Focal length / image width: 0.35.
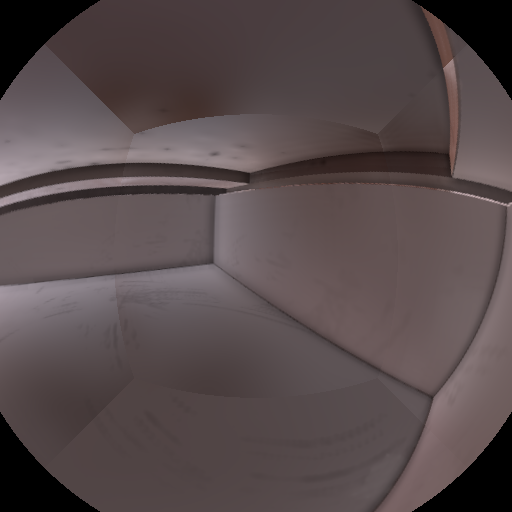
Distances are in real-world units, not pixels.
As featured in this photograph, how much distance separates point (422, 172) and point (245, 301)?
0.207 metres

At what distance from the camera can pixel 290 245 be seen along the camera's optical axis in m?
0.163

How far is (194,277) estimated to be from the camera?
25.6cm

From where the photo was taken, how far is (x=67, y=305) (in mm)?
121

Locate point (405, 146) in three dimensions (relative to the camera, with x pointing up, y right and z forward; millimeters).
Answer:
(76, 104, 78)

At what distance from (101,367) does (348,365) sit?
0.573ft

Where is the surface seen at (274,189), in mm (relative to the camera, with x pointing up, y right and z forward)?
(67, 19, 174)

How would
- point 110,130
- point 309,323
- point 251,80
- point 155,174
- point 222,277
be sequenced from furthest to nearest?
point 222,277 → point 155,174 → point 309,323 → point 110,130 → point 251,80

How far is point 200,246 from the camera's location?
0.309 metres

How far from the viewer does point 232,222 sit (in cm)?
25.5

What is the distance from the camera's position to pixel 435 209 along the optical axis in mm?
62

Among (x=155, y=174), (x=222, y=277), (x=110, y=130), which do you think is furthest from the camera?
(x=222, y=277)

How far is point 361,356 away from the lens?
4.15 inches

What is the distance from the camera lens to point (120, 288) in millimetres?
190

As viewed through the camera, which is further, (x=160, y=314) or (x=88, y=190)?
(x=88, y=190)

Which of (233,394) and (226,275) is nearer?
(233,394)

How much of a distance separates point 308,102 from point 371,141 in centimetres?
6.1

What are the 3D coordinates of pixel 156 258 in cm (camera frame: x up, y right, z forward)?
(-0.4, -16.5, 26.8)

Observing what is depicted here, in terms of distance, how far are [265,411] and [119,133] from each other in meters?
0.203

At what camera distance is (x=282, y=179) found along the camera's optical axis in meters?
0.198

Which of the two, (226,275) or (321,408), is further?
(226,275)

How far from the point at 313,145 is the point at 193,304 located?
7.54 inches

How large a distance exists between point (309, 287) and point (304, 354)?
0.185 feet
